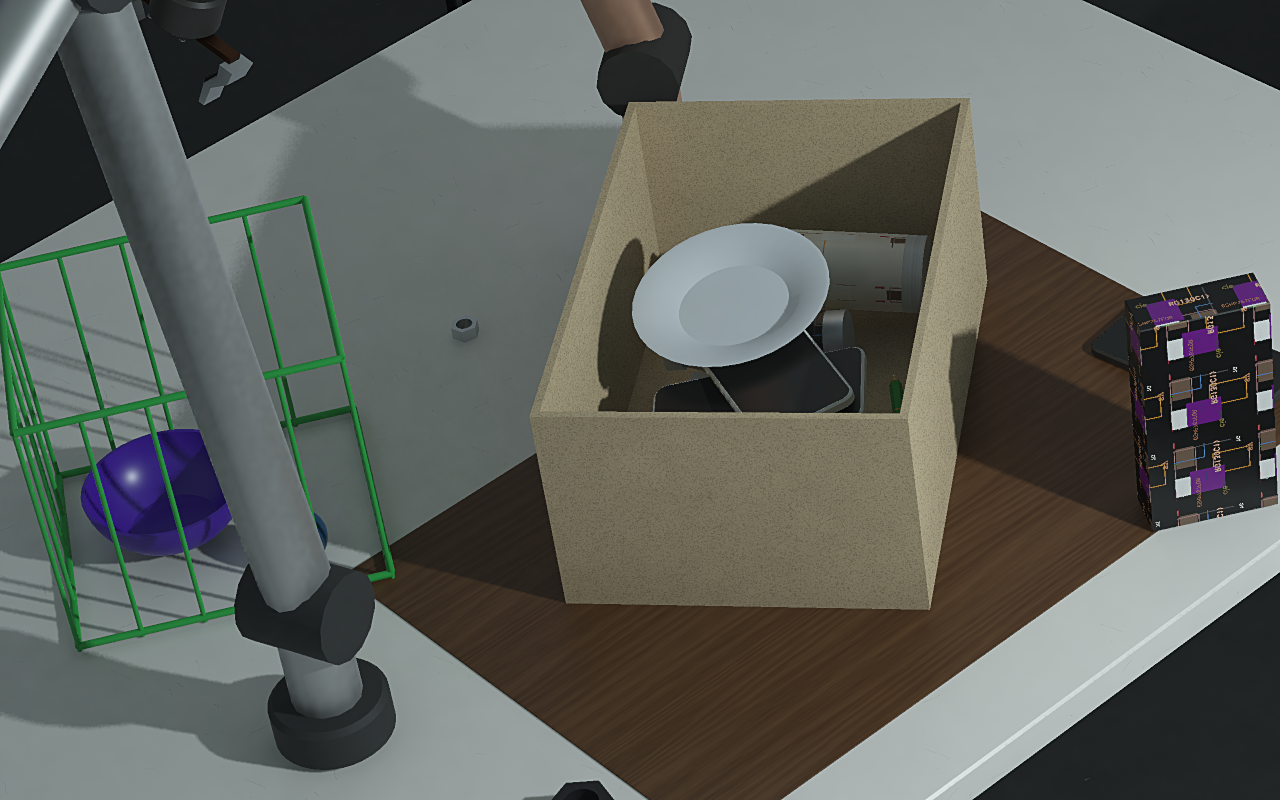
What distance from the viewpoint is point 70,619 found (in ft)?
8.687

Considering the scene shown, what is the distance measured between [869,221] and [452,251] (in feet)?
1.185

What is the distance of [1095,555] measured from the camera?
8.532ft

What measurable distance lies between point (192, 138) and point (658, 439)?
193.7cm

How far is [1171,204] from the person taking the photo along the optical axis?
2.916 meters

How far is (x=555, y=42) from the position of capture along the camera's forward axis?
10.578 feet

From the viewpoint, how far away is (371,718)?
2.523 metres

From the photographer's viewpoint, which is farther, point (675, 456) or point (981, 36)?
point (981, 36)

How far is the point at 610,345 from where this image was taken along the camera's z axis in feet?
8.993

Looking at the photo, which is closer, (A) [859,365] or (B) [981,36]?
(A) [859,365]

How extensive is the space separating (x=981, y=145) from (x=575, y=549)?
23.95 inches

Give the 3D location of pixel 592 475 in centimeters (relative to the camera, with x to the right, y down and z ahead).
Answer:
(-3.3, 5.2, 255.7)

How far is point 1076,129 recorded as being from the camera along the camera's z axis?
3014 mm

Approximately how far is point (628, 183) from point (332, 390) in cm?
28.7

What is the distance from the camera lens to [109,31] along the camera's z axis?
7.010ft

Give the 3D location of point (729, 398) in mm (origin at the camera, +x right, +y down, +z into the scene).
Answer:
(63, -1, 2619)

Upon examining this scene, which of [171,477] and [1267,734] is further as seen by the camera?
[1267,734]
